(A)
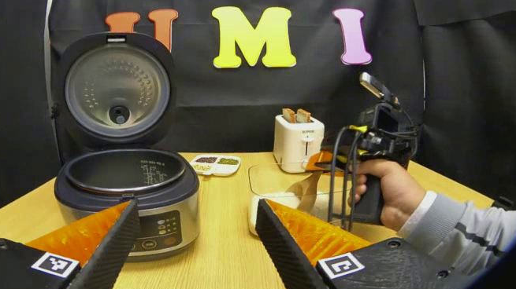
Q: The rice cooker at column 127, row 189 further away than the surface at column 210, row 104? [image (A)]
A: No
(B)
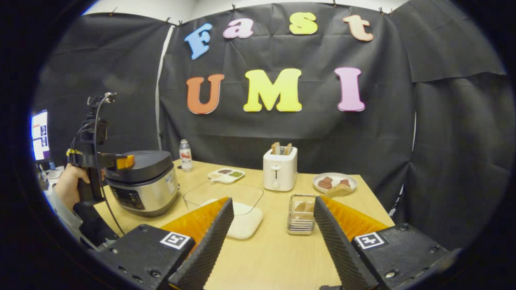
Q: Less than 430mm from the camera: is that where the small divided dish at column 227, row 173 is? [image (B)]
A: No
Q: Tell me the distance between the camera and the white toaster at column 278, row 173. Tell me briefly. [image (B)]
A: About 622mm from the camera.
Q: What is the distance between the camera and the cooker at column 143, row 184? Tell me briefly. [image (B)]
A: I'd say 365mm.
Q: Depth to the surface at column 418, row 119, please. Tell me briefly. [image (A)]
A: Looks like 945mm.
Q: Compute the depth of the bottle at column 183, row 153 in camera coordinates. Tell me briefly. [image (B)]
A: That's 809mm.
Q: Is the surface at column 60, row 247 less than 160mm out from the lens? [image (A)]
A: Yes
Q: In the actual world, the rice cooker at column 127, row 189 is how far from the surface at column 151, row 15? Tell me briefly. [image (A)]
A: It comes to 861mm.
